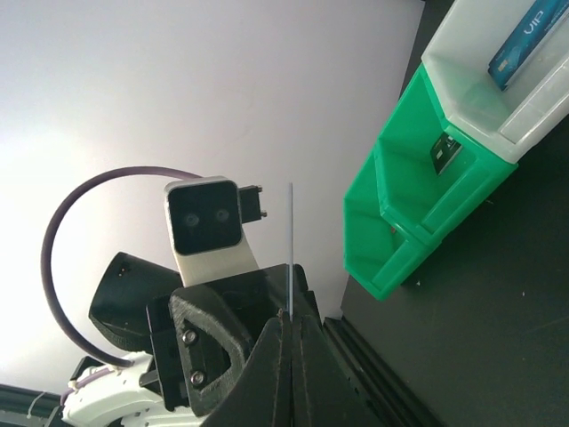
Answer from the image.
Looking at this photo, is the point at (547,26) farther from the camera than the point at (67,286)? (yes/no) no
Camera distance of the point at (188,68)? 693 mm
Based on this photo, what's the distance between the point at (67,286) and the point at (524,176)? 757 mm
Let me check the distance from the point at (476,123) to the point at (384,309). 300 mm
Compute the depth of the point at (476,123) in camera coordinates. 295 mm
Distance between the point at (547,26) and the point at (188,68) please 583 mm
